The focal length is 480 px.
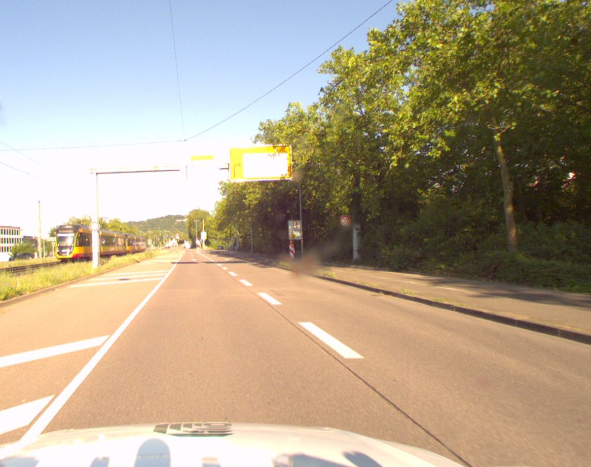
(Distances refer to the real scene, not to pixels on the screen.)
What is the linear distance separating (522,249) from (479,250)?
7.25ft

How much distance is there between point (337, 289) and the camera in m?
16.5

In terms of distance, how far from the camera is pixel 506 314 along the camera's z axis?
1025cm

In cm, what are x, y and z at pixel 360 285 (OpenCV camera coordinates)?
(206, 180, 1763)

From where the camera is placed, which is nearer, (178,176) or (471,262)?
(471,262)

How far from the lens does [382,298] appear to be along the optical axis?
13828 millimetres

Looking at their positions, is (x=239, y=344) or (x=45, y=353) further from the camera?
(x=239, y=344)

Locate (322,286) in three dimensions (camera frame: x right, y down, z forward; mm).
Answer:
(780, 1866, 17554)

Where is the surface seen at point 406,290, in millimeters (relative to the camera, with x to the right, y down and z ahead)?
(2961, 1615, 14737)

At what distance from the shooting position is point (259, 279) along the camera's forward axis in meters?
21.0

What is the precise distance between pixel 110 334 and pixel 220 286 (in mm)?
9728

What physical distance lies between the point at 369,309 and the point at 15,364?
7750 mm

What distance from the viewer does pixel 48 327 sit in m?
8.12

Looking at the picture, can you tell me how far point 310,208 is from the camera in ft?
147

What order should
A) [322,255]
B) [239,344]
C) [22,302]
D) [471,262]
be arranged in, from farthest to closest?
[322,255] > [471,262] > [22,302] > [239,344]

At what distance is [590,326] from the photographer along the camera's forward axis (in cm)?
885

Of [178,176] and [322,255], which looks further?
[322,255]

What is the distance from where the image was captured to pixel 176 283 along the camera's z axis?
18.6 meters

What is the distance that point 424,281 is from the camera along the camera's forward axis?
1717 centimetres

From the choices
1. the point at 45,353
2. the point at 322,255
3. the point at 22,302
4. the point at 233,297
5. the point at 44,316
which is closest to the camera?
the point at 45,353

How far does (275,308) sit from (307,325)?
8.14 feet

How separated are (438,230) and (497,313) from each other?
40.6 feet

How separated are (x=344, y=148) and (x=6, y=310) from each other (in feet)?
64.6
